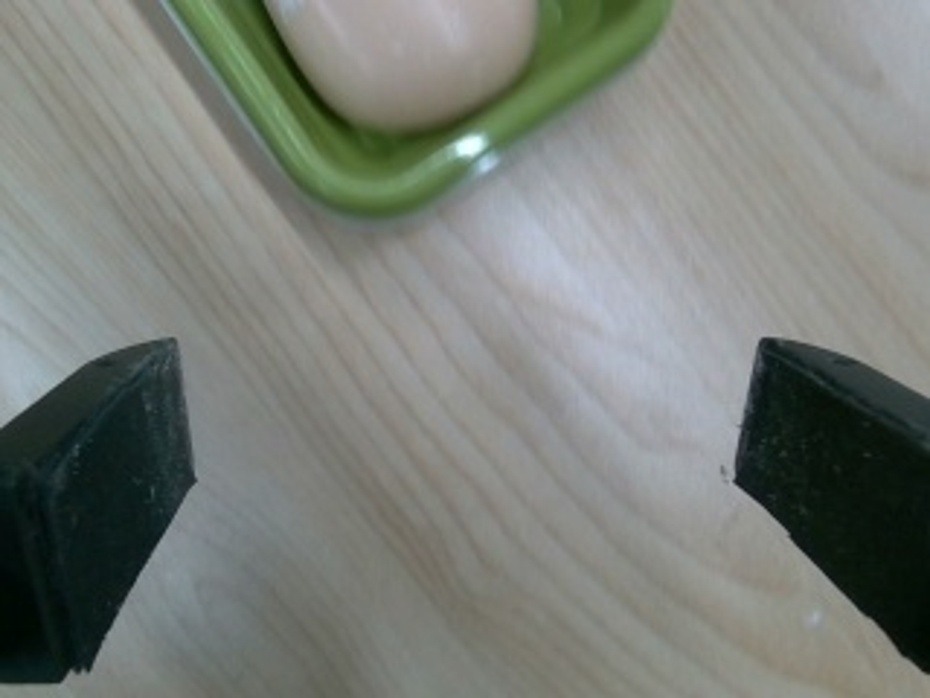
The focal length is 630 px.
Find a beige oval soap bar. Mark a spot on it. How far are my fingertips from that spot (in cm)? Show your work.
Where the fingertips would meet: at (478, 397), depth ≈ 11.2 cm
Beige oval soap bar: at (405, 62), depth ≈ 12.8 cm
Forward = object depth - fingertip depth = 12.8 - 11.2 = 1.6 cm
Right of the fingertips ≈ -1.3 cm
Down from the fingertips ≈ -6.7 cm
Total distance = sqrt(forward^2 + right^2 + down^2) = sqrt(1.6^2 + (-1.3)^2 + (-6.7)^2) = 7.0 cm
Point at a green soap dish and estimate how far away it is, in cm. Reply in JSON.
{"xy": [373, 173], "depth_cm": 13.5}
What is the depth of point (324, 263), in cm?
16.2
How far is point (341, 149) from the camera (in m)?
0.137
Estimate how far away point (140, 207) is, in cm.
15.9
